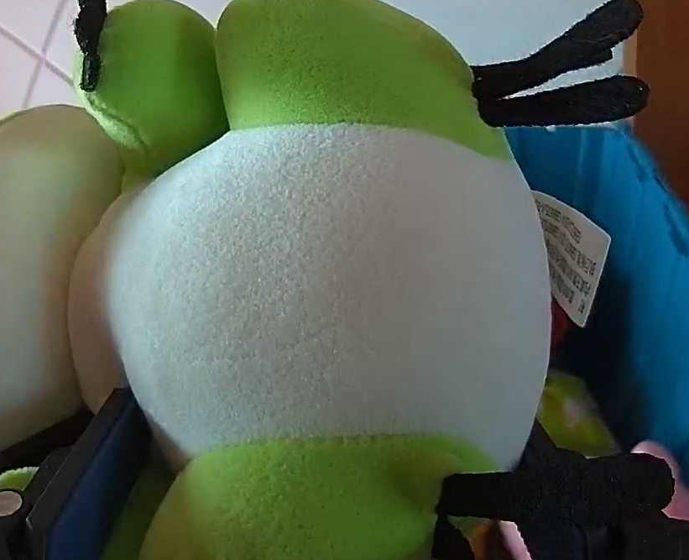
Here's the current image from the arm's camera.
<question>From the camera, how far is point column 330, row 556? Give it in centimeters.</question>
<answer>7.2 cm</answer>
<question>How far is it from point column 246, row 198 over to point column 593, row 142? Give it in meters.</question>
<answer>0.499 m</answer>
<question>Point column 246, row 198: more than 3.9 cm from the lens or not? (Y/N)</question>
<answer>Y</answer>
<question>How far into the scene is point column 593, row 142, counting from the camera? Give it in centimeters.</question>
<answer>47.8 cm</answer>
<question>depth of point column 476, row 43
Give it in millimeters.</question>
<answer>695 mm</answer>
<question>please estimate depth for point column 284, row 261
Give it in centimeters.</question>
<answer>7.9 cm</answer>
